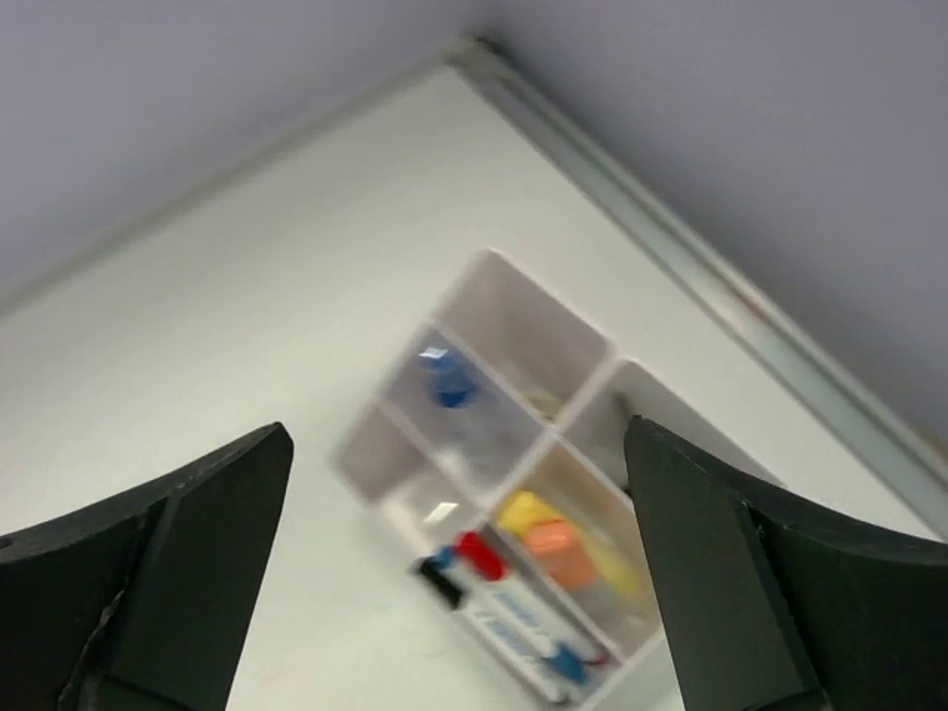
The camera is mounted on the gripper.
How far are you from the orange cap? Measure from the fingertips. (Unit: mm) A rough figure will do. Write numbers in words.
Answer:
one hundred fifty-three millimetres
